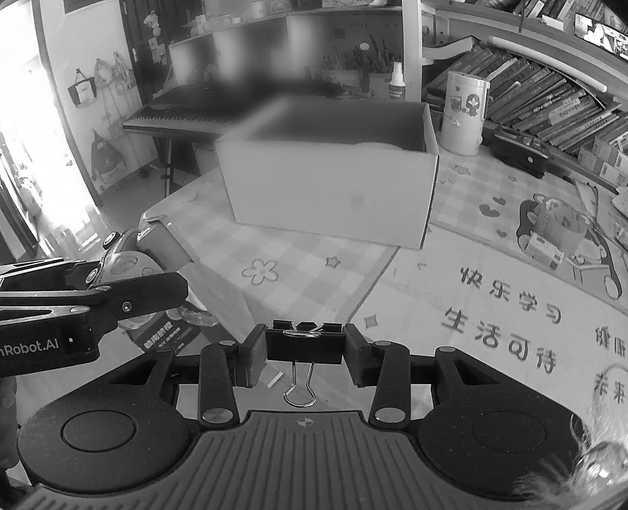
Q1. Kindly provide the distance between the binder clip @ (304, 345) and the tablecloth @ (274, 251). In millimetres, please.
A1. 220 mm

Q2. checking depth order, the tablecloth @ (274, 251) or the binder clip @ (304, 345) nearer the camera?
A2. the binder clip

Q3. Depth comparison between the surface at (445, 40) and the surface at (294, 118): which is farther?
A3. the surface at (445, 40)

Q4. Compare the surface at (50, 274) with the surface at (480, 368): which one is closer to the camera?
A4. the surface at (480, 368)

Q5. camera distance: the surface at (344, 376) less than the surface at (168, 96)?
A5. yes

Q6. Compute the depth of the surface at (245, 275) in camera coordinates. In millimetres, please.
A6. 313 mm

